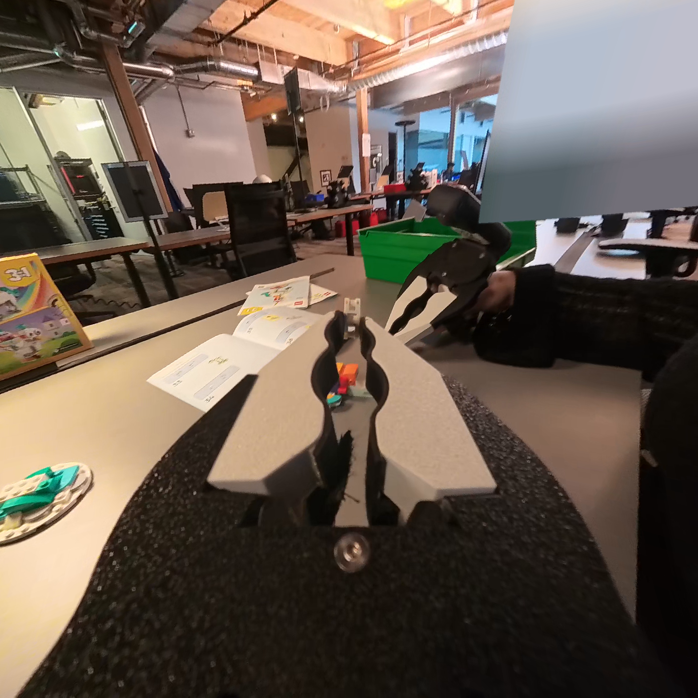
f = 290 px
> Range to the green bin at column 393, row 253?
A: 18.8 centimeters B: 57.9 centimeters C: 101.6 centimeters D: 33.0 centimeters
B: 57.9 centimeters
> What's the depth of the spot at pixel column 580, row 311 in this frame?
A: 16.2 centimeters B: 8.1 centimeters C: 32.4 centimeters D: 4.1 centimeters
C: 32.4 centimeters
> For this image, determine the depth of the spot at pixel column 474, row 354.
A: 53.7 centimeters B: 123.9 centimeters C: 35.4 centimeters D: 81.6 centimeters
C: 35.4 centimeters
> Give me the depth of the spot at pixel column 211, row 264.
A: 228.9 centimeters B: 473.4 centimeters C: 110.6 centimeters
B: 473.4 centimeters
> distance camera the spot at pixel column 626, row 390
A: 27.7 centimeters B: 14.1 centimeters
A: 27.7 centimeters
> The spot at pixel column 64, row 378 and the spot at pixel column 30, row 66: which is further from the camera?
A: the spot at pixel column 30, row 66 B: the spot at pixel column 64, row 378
A: the spot at pixel column 30, row 66
